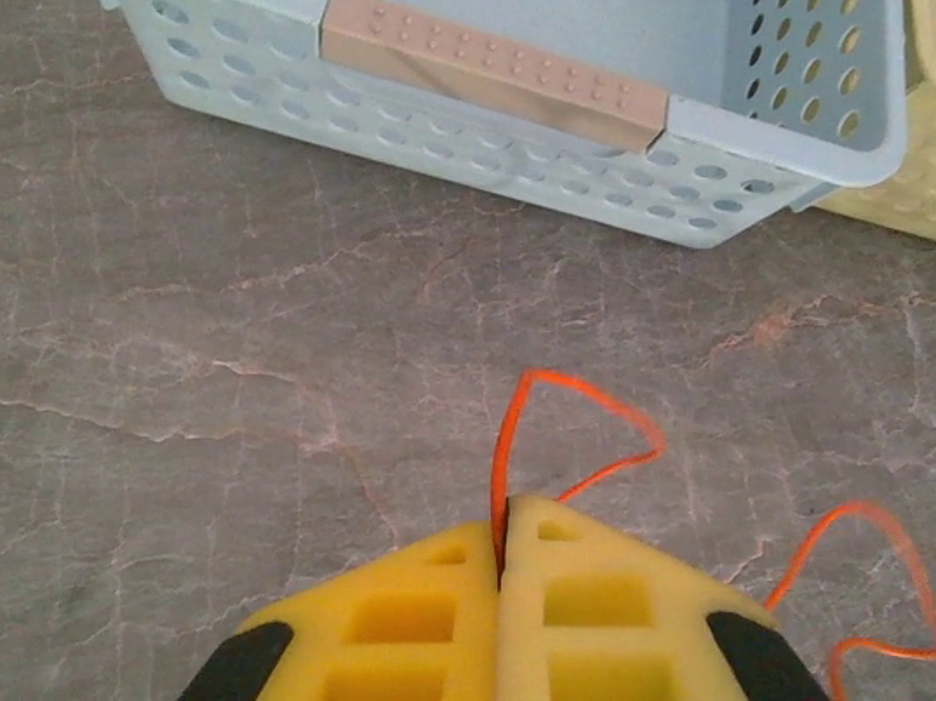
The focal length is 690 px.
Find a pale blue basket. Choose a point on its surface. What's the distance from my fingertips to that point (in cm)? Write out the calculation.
Where the fingertips would meet: pixel (501, 538), depth ≈ 9.4 cm
Pale blue basket: pixel (769, 32), depth ≈ 24.4 cm
Forward = object depth - fingertip depth = 24.4 - 9.4 = 15.0 cm
Right of the fingertips ≈ 9.8 cm
Down from the fingertips ≈ -12.5 cm
Total distance = √(forward² + right² + down²) = √(15.0² + 9.8² + (-12.5)²) = 21.8 cm
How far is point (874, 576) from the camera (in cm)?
22.3
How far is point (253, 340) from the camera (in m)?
0.202
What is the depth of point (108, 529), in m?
0.179
